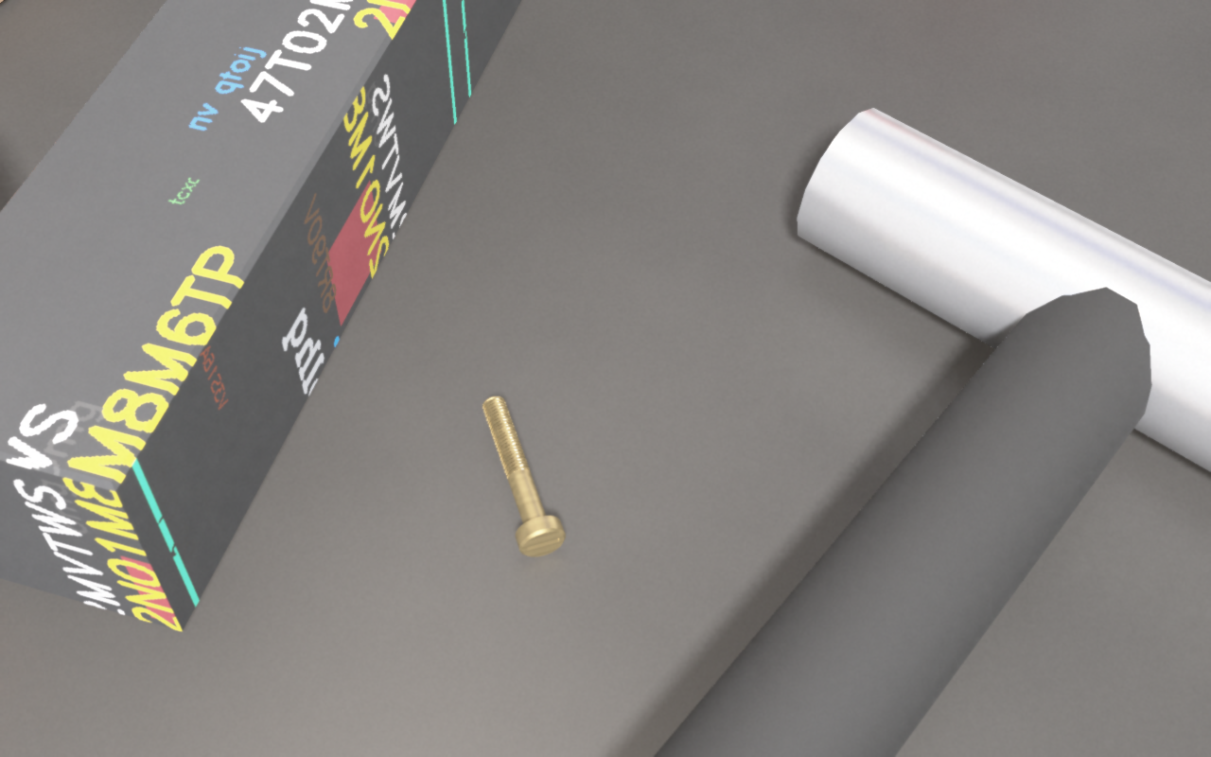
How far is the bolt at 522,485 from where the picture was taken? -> Depth: 0.223m.
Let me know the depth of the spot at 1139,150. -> It's 0.281m away.
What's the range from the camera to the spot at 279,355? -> Depth: 0.223m.
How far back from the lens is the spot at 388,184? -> It's about 0.253m away.
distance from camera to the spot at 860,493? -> 0.230m, roughly.
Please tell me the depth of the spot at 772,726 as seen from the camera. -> Its depth is about 0.178m.
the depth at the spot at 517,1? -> 0.304m.
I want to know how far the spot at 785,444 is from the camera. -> Depth: 0.236m.
